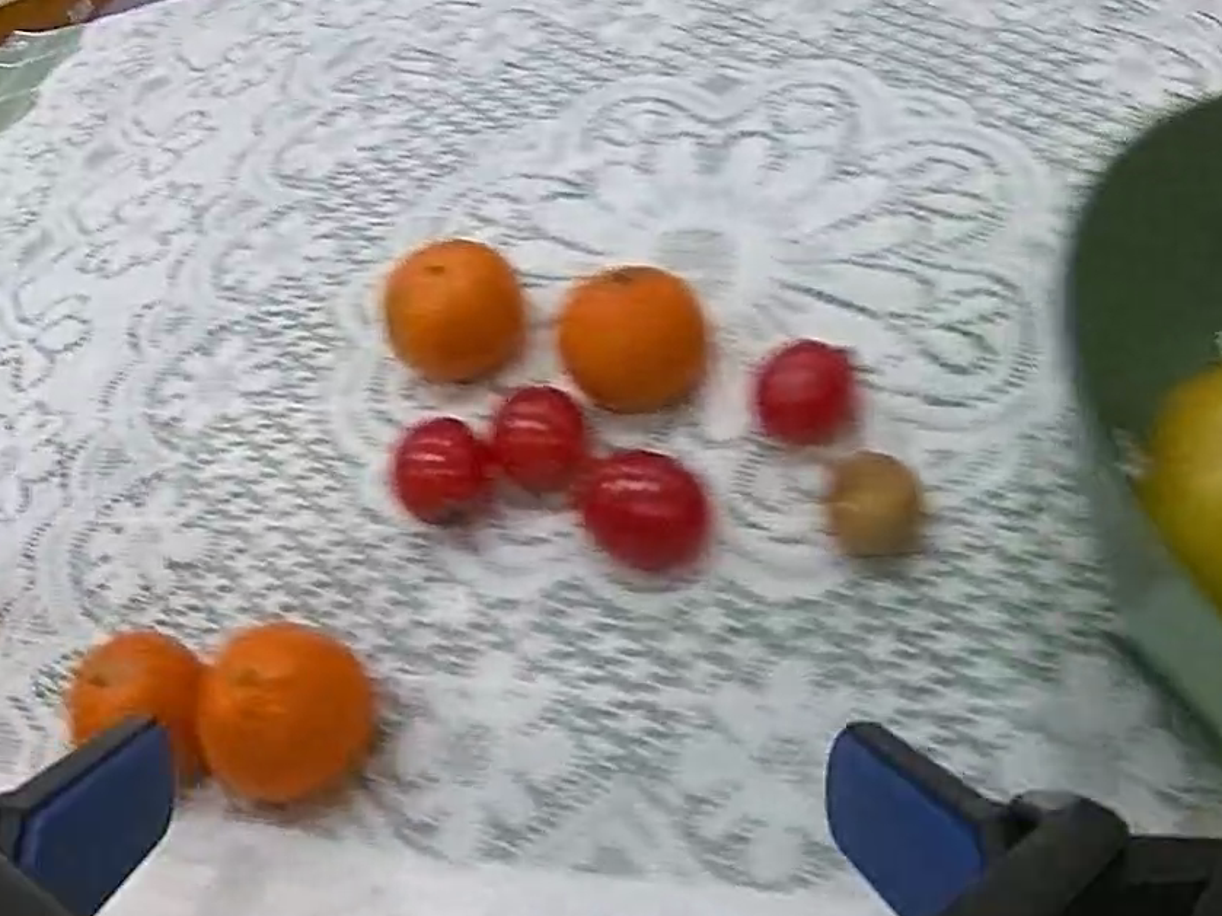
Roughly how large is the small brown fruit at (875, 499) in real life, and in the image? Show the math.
True size ≈ 2.6 cm
Edges: (875, 453), (875, 557)
Size in the image = 557 - 453 = 104 px
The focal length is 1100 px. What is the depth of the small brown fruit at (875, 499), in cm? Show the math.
Distance = focal length × true size / size in the image = 1100 × 2.6 / 104 = 27.5 cm
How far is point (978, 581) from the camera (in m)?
0.260
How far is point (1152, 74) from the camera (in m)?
0.359
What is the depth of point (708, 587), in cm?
28.5
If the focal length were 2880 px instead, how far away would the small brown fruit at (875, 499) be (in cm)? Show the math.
Distance = focal length × true size / size in the image = 2880 × 2.6 / 104 = 72.0 cm
